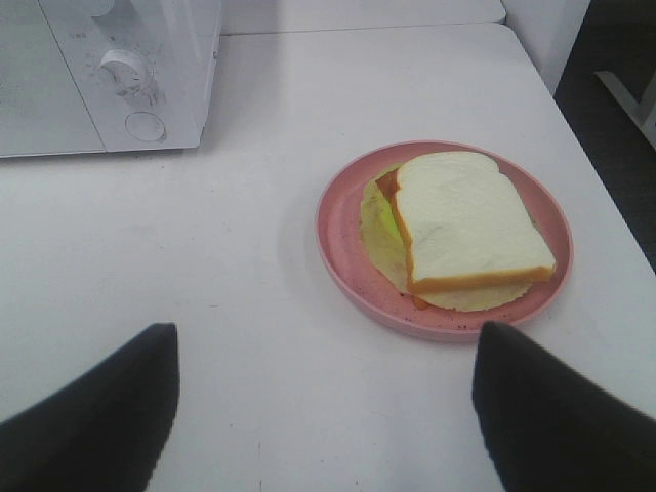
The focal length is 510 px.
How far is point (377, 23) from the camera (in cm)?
70.1
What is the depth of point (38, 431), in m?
0.07
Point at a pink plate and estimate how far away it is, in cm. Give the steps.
Position in the image: (350, 267)
Opposite edges: (319, 241), (571, 241)
Apparent size = 571 - 319 = 252 px
True size ≈ 20.6 cm
Depth = focal length * true size / apparent size = 510 * 20.6 / 252 = 41.7 cm
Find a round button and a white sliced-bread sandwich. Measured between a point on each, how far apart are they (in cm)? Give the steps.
Round button: at (145, 125), depth ≈ 49.2 cm
White sliced-bread sandwich: at (469, 236), depth ≈ 39.8 cm
Difference in the image plane ≈ 30.3 cm
Depth difference = 49.2 - 39.8 = 9.4 cm
Total distance = sqrt(difference in the image plane^2 + depth difference^2) = sqrt(30.3^2 + 9.4^2) = 31.7 cm
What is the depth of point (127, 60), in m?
0.43
